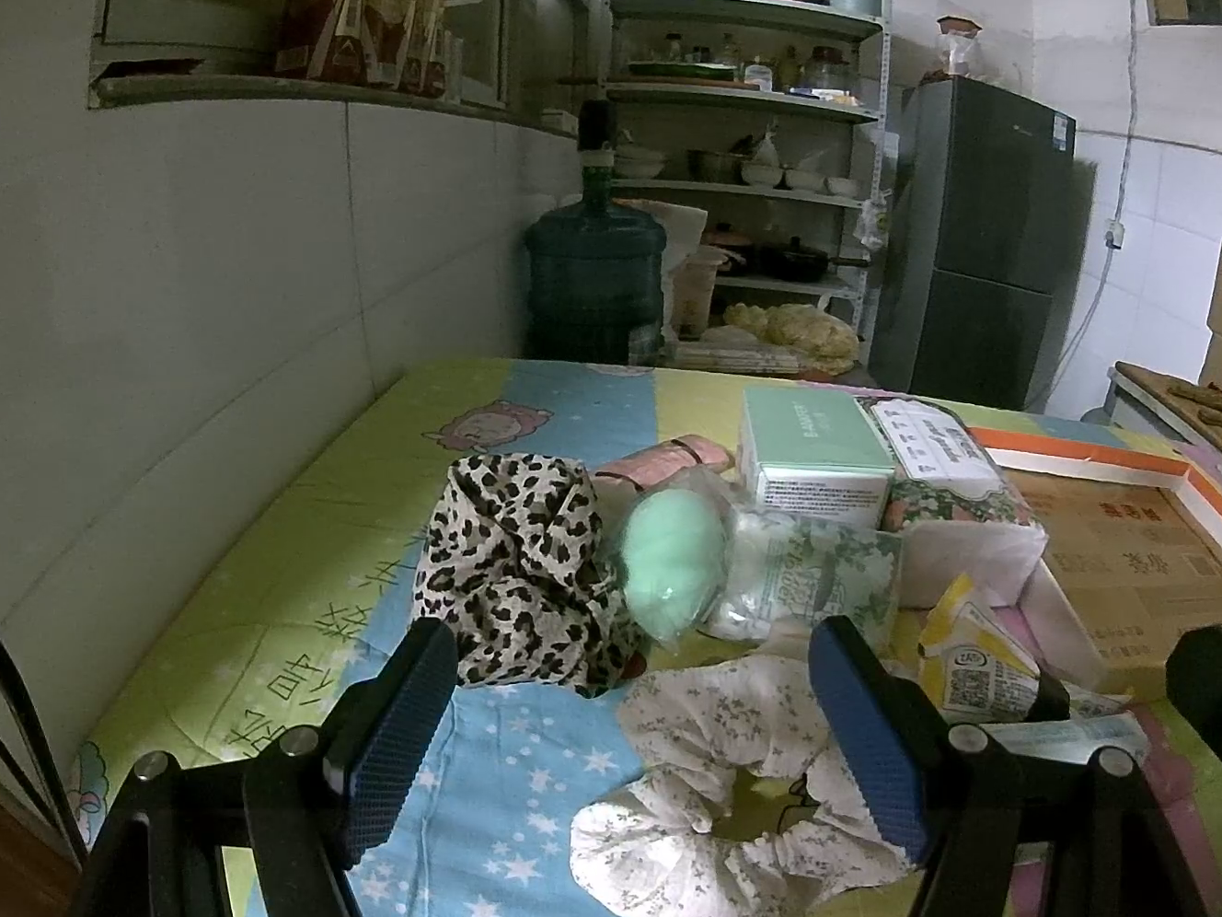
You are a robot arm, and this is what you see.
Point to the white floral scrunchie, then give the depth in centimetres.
<697, 825>, 14.0 cm
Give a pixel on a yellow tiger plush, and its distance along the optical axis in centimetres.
Not in frame.
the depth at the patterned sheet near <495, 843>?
15.4 cm.
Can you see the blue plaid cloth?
No.
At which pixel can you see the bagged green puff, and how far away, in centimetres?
<674, 562>, 20.3 cm
